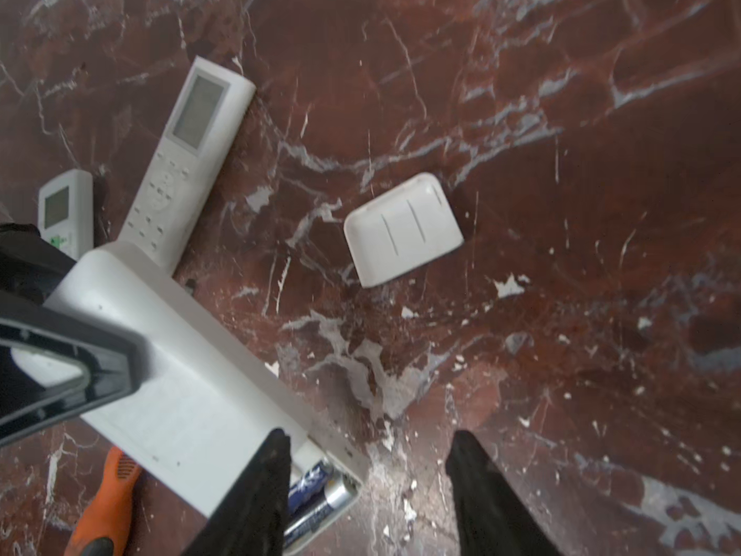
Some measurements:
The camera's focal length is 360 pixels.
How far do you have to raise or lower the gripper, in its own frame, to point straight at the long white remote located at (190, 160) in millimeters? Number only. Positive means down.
-27
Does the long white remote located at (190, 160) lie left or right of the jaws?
left
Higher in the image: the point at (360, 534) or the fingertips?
the fingertips
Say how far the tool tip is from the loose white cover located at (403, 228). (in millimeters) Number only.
106
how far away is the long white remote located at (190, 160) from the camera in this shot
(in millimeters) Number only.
236
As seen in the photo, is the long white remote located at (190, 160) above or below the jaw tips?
above
